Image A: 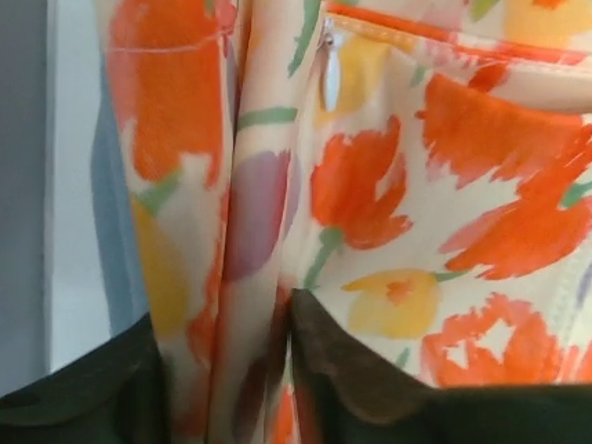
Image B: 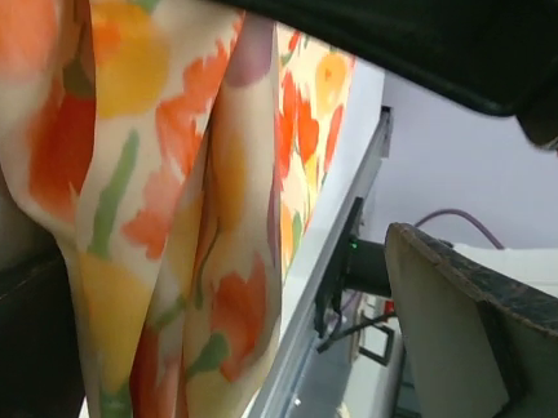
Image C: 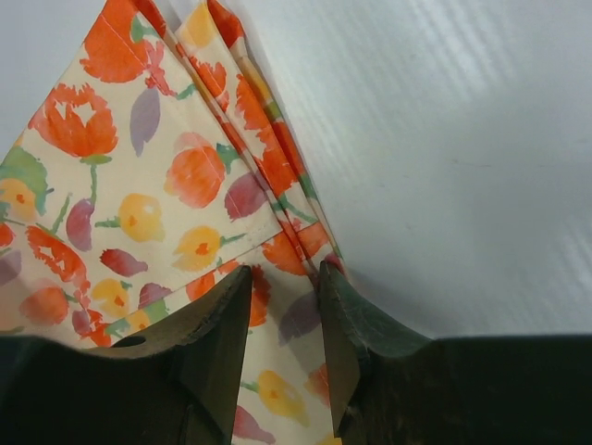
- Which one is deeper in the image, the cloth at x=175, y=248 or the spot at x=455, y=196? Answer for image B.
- the spot at x=455, y=196
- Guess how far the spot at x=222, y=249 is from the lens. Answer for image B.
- 0.107 m
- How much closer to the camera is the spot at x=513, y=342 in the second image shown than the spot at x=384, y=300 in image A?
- 0.076 m
